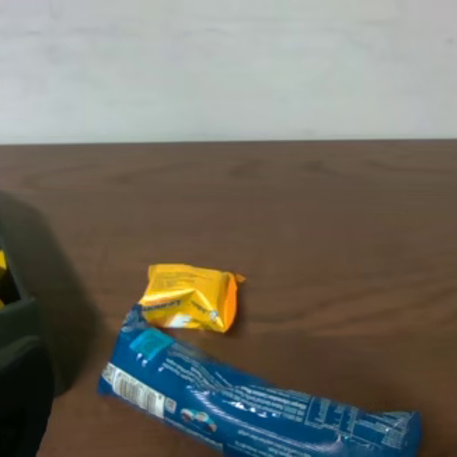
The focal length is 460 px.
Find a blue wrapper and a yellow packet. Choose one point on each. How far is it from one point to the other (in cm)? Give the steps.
Blue wrapper: pixel (253, 419), depth ≈ 22.5 cm
Yellow packet: pixel (187, 302), depth ≈ 31.1 cm
Offset in the image plane ≈ 6.2 cm
Depth offset = 31.1 - 22.5 = 8.6 cm
Distance = √(offset in the image plane² + depth offset²) = √(6.2² + 8.6²) = 10.6 cm
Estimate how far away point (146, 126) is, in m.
0.602
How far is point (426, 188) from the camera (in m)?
0.505
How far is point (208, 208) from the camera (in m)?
0.464
